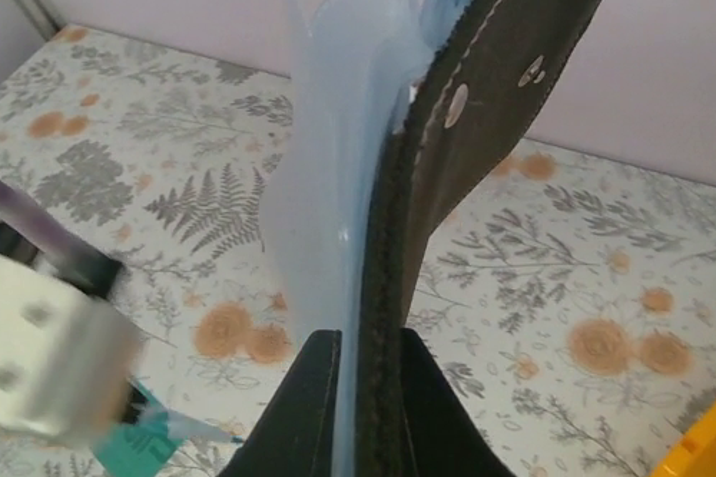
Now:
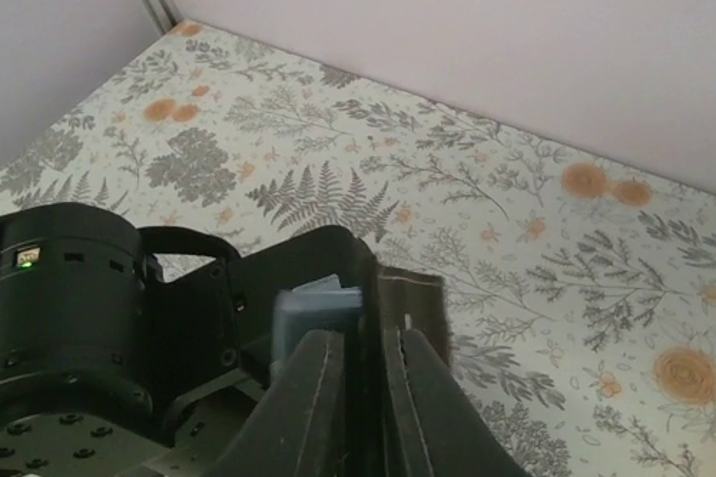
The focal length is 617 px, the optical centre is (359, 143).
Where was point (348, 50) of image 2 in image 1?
[245, 45]
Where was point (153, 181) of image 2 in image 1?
[43, 203]
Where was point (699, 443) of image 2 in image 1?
[615, 414]
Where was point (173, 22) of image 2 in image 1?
[56, 27]
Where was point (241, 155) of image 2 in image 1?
[137, 166]
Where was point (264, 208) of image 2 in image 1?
[164, 220]
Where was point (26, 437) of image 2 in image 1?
moved
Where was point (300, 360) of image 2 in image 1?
on the gripper
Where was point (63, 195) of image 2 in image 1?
out of view
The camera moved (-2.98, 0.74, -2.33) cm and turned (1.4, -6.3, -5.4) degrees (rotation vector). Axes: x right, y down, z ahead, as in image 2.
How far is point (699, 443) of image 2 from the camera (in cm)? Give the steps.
In image 1: (615, 414)
Lens distortion: small
Corrected for the turn = (615, 414) rotated by (-1.4, 6.3, 5.4) degrees = (672, 475)
Shift in y = 475 − 443 = 32 px
Pixels from centre = 475 − 143 = 332 px
Depth = (focal length × move down − pixels from centre × move ahead) ÷ shift = (617 × 0.74 − 332 × (-2.33)) ÷ 32 = (456.58 − (-773.56)) ÷ 32 = 1230.14 ÷ 32 = 38.4 cm
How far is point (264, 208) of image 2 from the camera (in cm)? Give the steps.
In image 1: (164, 220)
Lens distortion: small
Corrected for the turn = (164, 220) rotated by (-1.4, 6.3, 5.4) degrees = (229, 218)
Shift in x = 229 − 264 = -35 px
Pixels from centre = 229 − 359 = -130 px
Depth = (focal length × move right − pixels from centre × move ahead) ÷ shift = (617 × (-2.98) − (-130) × (-2.33)) ÷ (-35) = (-1838.66 − 302.9) ÷ (-35) = -2141.56 ÷ (-35) = 61.2 cm
